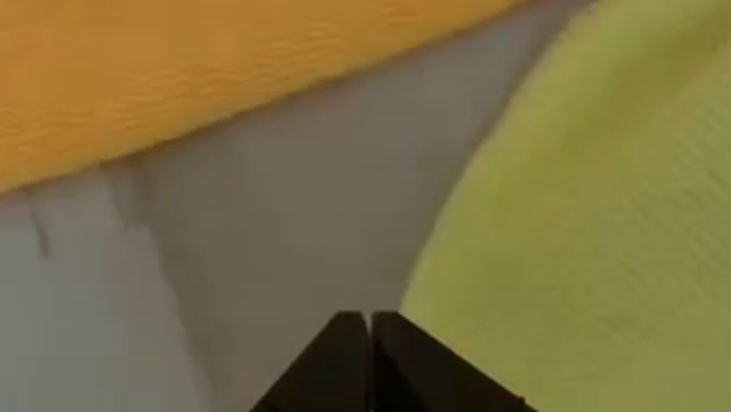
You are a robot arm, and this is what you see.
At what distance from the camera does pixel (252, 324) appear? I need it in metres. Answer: That's 0.137 metres.
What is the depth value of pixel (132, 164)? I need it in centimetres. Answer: Approximately 13.4 centimetres.
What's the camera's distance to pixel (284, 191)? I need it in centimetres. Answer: Close to 13.5 centimetres.
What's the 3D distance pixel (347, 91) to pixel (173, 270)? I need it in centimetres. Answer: Around 4.7 centimetres, point to point.
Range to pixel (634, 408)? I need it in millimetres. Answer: Looks like 114 millimetres.
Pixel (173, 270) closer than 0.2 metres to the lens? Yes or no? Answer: yes
